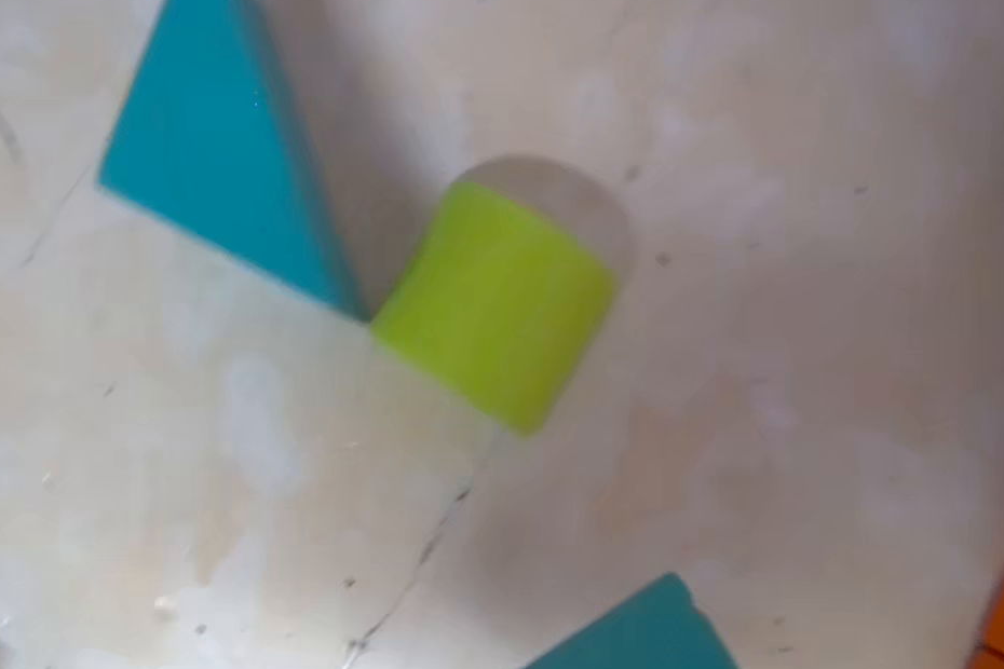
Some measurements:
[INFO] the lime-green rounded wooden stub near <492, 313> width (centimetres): 3.2
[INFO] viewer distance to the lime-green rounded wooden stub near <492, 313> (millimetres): 118
